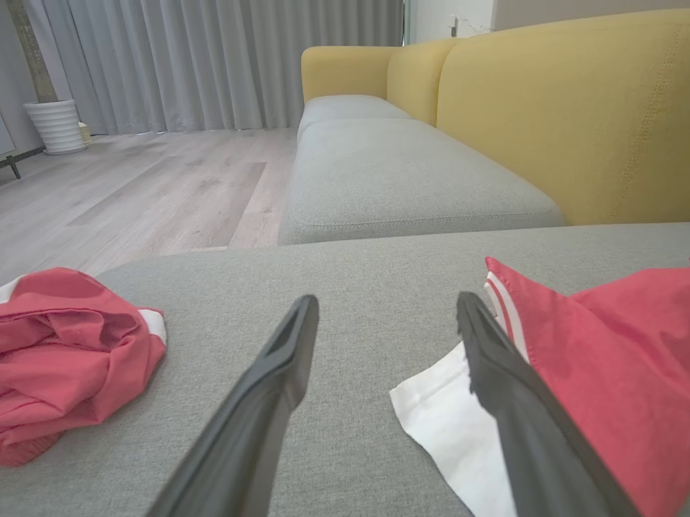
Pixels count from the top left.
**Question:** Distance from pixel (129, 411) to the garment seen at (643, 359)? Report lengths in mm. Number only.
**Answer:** 345

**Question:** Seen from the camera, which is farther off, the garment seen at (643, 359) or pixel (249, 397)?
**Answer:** garment seen at (643, 359)

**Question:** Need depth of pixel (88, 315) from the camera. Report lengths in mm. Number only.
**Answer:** 256

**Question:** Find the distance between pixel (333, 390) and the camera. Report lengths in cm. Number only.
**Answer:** 24.5

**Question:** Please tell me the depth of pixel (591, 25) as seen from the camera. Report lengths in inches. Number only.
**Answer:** 26.4

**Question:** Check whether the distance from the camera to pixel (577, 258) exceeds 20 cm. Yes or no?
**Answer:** Yes.

